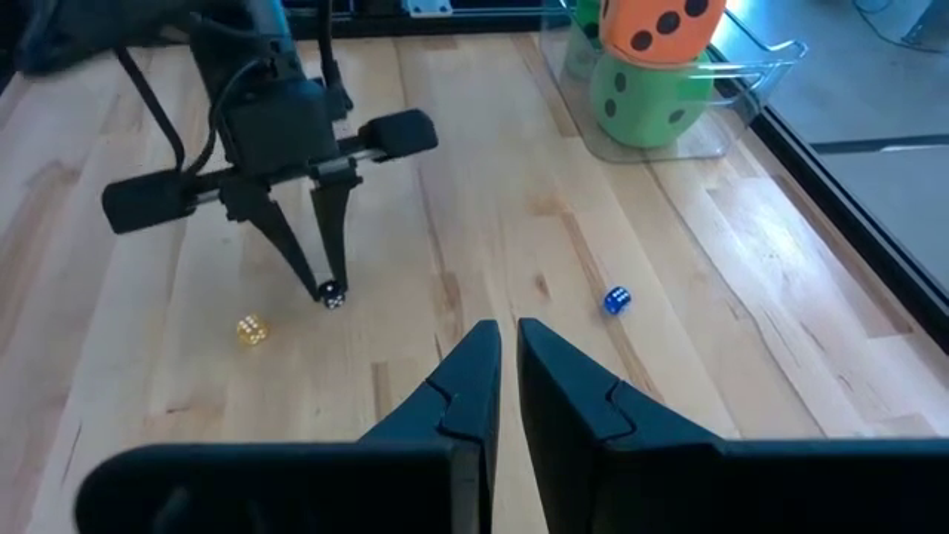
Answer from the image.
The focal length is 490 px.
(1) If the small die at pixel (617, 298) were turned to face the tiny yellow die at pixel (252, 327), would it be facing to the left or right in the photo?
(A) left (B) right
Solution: (A)
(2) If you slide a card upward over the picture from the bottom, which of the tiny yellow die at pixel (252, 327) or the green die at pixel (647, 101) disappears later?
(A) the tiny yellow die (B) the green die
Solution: (B)
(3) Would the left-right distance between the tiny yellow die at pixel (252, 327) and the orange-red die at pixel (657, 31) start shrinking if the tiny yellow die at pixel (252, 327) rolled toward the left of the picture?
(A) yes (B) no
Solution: (B)
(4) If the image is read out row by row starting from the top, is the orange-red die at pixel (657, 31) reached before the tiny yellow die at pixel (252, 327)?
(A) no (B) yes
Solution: (B)
